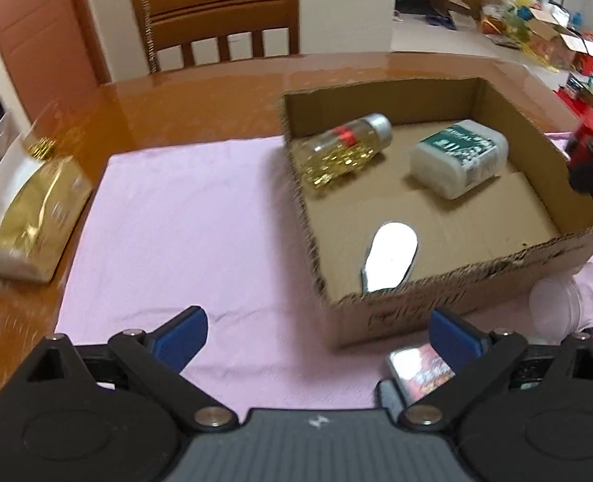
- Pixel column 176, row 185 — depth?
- About 37.4 centimetres.
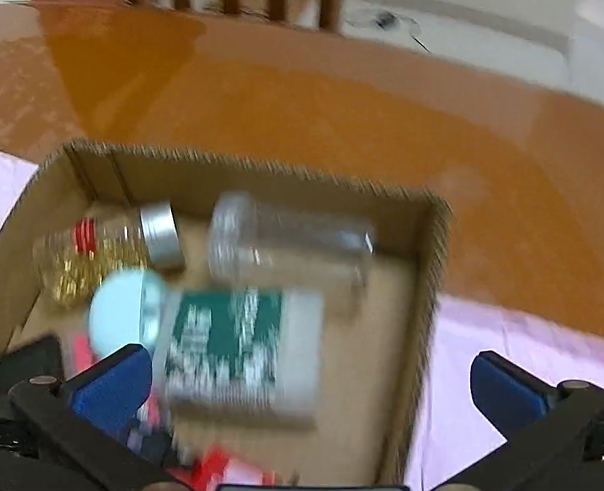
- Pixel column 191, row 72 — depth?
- About 45.0 centimetres.
